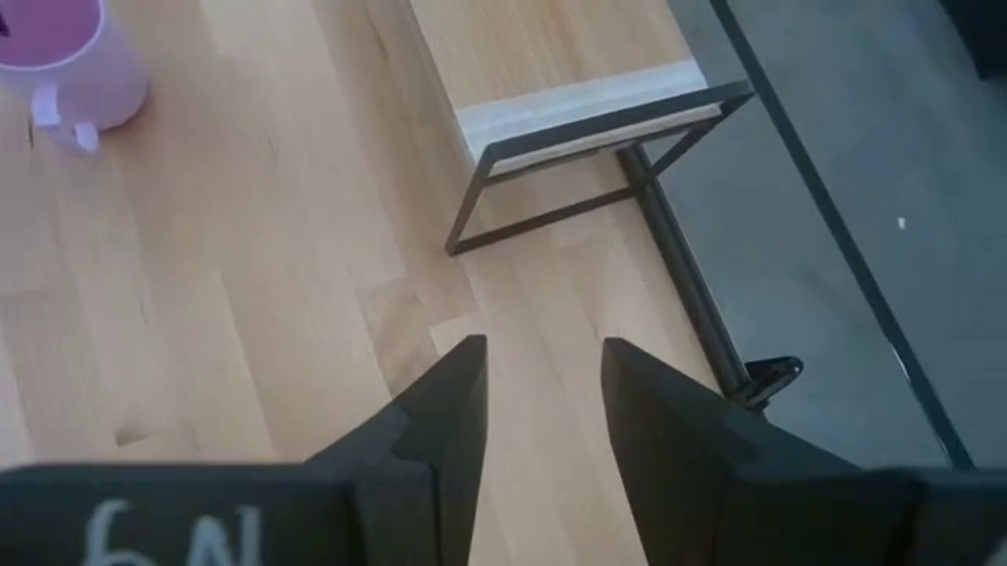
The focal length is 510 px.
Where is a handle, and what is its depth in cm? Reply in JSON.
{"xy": [79, 134], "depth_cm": 37.5}
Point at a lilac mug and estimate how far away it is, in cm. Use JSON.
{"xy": [71, 65], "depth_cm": 33.0}
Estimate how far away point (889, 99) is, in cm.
184.8
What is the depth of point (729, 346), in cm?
47.6
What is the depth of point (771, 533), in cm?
5.2
